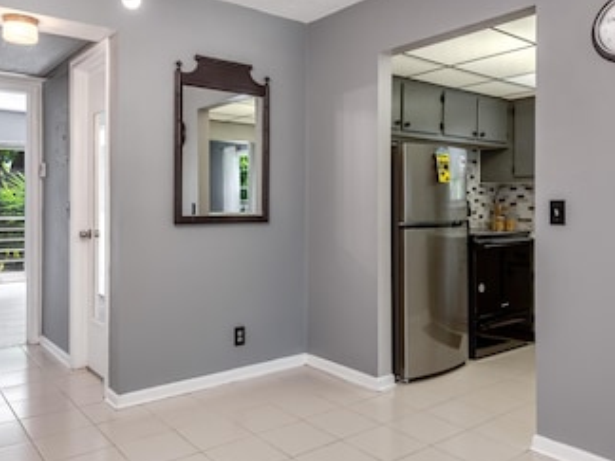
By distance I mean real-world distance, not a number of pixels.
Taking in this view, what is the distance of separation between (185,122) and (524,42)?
2415 mm

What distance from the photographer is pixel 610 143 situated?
2344mm

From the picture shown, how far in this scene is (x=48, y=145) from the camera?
4340 mm

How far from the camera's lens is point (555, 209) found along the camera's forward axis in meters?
2.54

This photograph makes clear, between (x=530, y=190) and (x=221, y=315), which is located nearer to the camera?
(x=221, y=315)

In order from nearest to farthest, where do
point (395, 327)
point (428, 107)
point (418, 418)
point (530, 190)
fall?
point (418, 418), point (395, 327), point (428, 107), point (530, 190)

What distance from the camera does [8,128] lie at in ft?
25.5

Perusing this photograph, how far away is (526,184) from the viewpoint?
5589mm

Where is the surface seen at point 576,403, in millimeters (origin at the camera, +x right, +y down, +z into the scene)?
(1222, 786, 2509)

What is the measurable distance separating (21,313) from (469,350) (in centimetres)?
464

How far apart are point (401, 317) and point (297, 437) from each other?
1.18 metres

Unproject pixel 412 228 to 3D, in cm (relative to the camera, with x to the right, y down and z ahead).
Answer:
(71, -2, 364)

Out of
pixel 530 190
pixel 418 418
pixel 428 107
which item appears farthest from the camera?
pixel 530 190

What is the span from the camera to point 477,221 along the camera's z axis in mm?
5776

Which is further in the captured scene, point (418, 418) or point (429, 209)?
point (429, 209)

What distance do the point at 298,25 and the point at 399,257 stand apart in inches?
73.2

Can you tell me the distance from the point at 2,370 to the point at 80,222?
3.94ft

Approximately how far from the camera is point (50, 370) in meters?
3.82

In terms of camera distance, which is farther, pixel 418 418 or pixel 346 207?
pixel 346 207

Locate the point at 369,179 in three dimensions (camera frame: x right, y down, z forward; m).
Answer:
(0.40, -0.35, 3.52)

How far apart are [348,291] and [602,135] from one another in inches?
73.7

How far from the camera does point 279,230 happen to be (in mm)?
3827

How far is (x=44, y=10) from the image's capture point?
274cm
